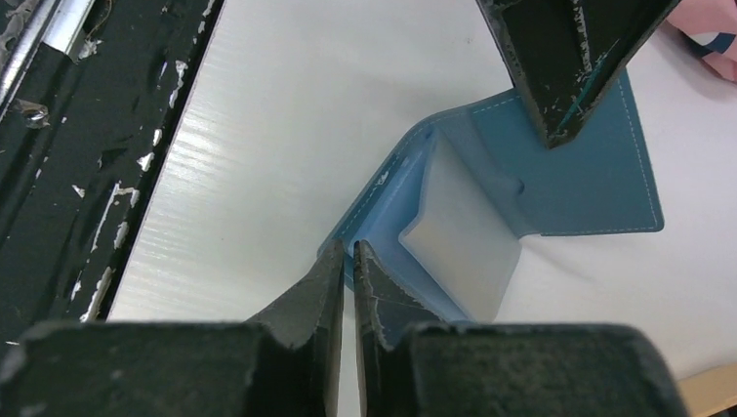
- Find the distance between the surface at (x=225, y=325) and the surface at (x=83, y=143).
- Around 18.3 cm.
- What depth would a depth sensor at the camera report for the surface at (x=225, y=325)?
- Around 3.4 cm.
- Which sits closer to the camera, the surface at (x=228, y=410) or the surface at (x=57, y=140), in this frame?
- The surface at (x=228, y=410).
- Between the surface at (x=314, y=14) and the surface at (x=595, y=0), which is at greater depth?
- The surface at (x=314, y=14).
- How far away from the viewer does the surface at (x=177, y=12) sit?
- Around 20.1 cm.
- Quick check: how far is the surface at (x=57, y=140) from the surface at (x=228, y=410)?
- Around 19.1 cm.
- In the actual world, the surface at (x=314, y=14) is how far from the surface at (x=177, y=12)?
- Around 7.1 cm.
